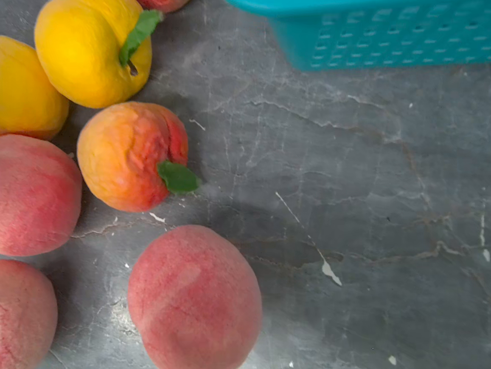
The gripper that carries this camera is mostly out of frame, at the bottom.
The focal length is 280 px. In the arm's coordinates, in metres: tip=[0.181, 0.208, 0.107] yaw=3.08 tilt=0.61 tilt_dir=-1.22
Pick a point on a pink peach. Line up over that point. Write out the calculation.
Pink peach: pixel (196, 306)
Going straight down, the gripper lands at: (226, 320)
Error right in the picture ≈ -0.013 m
Error up in the picture ≈ 0.005 m
Picture right, in the arm's axes = (cos(yaw), sin(yaw)) = (cos(3.08), sin(3.08)) = (-0.998, 0.062)
Picture up, in the arm's axes = (-sin(yaw), cos(yaw)) = (-0.062, -0.998)
Move = error right · picture right + error up · picture up = -0.013 · (-0.998, 0.062) + 0.005 · (-0.062, -0.998) = (0.013, -0.006) m
Goal = tip + move = (0.181, 0.208) + (0.013, -0.006) = (0.194, 0.202) m
Distance to move = √(0.013² + (-0.006)²) = 0.014 m
Already lined up (within 0.02 m)? 0.014 < 0.02, so yes
